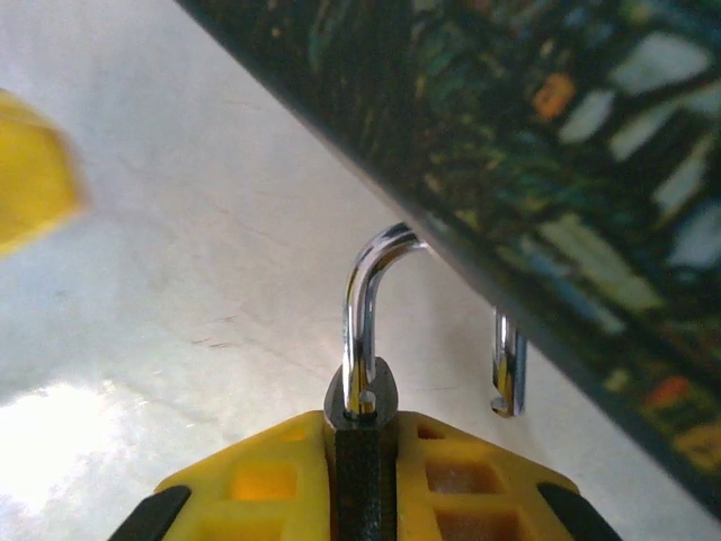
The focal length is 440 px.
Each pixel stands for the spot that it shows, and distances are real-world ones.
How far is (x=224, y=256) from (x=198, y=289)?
0.66 inches

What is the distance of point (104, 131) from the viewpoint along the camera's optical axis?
0.572ft

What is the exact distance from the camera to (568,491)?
6.1 cm

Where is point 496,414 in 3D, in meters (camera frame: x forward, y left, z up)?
(0.106, -0.034, -0.034)

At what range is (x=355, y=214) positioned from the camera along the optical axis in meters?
0.12

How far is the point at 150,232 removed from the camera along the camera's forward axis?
0.538ft

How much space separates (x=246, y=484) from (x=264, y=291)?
2.88 inches

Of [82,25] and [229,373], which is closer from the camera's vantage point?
[229,373]

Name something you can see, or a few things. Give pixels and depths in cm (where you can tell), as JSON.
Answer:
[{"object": "blue tin", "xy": [541, 169]}, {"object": "padlock", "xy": [361, 397], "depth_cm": 6.9}]

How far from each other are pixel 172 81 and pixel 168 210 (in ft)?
0.15

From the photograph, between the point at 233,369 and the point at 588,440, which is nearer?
the point at 588,440

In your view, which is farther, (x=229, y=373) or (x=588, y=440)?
(x=229, y=373)

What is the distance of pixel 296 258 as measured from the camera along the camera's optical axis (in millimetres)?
132

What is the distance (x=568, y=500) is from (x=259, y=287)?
103mm

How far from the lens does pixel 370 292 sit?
0.06 m

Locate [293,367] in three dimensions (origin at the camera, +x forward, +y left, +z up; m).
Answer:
(0.135, 0.019, -0.029)

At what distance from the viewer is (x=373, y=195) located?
4.70 inches

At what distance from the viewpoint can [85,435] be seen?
19.2 cm
